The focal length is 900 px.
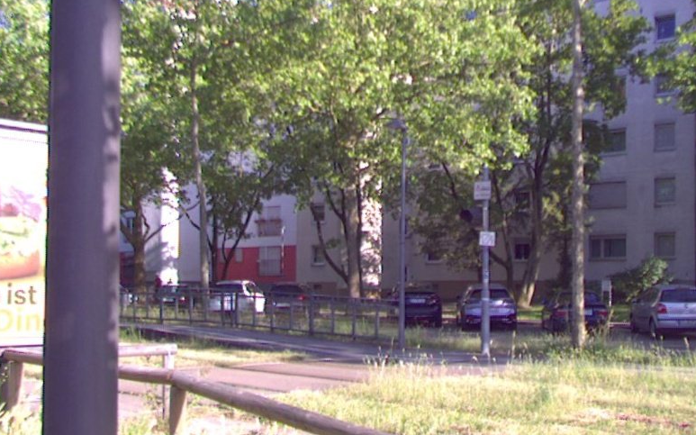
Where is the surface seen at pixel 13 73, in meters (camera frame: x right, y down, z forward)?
(-11.27, -4.70, 31.79)

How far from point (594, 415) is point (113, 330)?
617 centimetres

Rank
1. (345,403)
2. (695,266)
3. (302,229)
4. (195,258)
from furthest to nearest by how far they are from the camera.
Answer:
(195,258) → (302,229) → (695,266) → (345,403)

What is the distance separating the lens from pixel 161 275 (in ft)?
212

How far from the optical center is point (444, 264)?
177ft

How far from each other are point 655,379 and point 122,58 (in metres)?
9.66

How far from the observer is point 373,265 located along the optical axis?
5302 centimetres

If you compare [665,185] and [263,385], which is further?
[665,185]

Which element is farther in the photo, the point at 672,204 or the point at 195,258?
the point at 195,258

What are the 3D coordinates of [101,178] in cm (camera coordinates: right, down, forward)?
(-109, -16, 413)

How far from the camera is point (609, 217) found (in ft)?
155

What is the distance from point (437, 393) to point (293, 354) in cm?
756

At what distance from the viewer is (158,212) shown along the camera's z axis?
54.8 meters

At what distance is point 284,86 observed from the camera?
27.3m

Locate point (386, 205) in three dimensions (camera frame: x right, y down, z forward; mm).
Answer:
(2023, -585, 46381)

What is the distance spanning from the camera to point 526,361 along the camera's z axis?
1572 cm

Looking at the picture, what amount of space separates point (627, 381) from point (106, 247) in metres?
9.52

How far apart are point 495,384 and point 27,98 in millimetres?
26202

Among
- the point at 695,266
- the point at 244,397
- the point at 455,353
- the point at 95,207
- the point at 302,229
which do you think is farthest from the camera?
the point at 302,229

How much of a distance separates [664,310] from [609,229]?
24460 mm

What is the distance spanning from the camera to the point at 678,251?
44.5 meters

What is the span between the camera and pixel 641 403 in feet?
32.9

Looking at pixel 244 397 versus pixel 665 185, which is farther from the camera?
pixel 665 185
